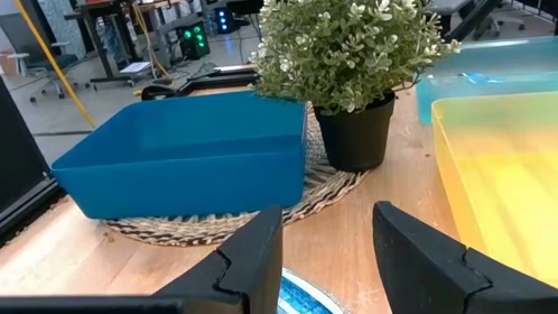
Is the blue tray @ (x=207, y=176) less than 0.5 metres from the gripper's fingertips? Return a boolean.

true

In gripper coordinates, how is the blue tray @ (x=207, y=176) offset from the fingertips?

left: 0.090 metres, down: 0.083 metres, forward: 0.215 metres

